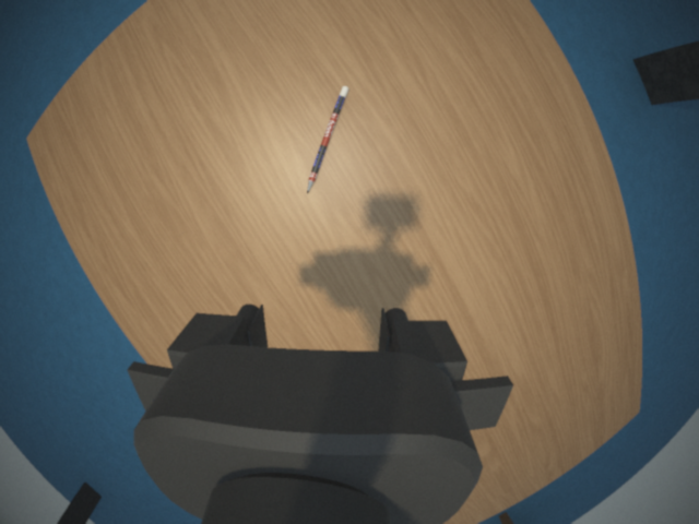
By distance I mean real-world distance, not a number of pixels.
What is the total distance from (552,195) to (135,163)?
54.0cm

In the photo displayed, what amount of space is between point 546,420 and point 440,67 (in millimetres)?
599

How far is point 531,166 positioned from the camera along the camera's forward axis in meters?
0.338

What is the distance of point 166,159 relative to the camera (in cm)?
32.0

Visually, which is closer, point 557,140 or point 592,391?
point 557,140

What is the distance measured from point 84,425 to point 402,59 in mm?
2669

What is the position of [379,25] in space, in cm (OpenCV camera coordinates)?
(3.5, -27.6, 29.2)

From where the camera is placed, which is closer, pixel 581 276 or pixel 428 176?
pixel 428 176

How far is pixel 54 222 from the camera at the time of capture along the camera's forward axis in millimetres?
1121

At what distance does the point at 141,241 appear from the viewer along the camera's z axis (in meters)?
0.342

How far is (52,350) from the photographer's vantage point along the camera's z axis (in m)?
1.302

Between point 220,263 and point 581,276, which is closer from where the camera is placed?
point 220,263

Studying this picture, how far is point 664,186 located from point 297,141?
2218mm

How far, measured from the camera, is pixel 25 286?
1194 millimetres

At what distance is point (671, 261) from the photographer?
4.328ft

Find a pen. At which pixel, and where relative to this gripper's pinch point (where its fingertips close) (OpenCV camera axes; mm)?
[327,137], offset (-12, -164, 178)

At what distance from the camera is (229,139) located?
319 mm

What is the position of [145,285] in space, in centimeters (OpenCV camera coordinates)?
(-27.2, 3.1, 35.7)
